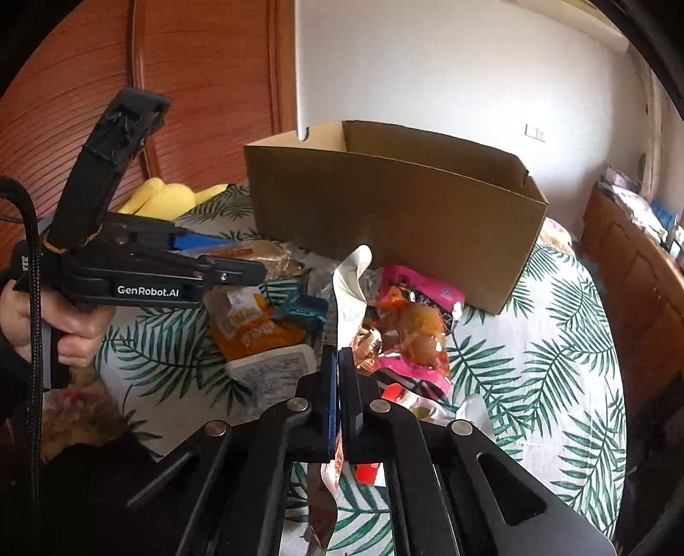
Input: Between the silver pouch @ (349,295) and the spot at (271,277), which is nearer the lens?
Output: silver pouch @ (349,295)
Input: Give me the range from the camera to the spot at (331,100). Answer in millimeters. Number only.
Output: 1779
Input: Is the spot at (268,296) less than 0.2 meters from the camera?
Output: No
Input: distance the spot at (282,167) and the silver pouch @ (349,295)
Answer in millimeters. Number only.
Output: 170
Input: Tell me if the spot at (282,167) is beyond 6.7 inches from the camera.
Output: Yes
